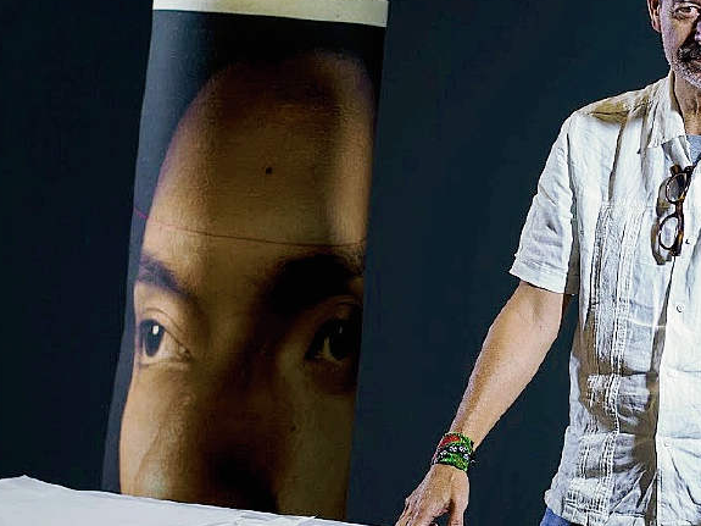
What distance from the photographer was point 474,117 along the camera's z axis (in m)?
3.56

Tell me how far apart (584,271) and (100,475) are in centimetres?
215

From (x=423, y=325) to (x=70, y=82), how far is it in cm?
122

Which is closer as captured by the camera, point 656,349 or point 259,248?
point 656,349

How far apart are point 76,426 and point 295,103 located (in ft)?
5.46

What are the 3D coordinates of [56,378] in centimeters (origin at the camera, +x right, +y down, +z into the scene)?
(-75, 30, 420)

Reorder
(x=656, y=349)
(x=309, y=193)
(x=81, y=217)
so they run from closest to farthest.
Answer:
(x=656, y=349) < (x=309, y=193) < (x=81, y=217)

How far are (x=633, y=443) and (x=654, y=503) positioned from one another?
3.5 inches

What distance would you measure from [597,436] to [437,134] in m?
1.45

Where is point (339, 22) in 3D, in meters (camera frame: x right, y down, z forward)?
(-0.02, -0.41, 2.78)

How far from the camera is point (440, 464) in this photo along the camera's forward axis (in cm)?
211

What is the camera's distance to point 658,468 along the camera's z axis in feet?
7.17

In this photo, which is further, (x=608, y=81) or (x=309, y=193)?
(x=608, y=81)

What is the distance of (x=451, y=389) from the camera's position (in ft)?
11.7

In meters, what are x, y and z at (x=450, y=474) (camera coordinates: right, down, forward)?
(0.13, 0.27, 2.10)

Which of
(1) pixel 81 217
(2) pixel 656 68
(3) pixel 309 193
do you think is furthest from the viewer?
(1) pixel 81 217

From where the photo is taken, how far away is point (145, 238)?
2.95 metres

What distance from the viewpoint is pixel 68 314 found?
4.18m

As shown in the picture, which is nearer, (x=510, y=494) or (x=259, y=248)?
(x=259, y=248)

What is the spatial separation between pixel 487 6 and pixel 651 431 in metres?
1.55

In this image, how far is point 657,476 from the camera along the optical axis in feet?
7.18

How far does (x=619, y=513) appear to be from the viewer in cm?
222

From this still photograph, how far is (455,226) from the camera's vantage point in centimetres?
358
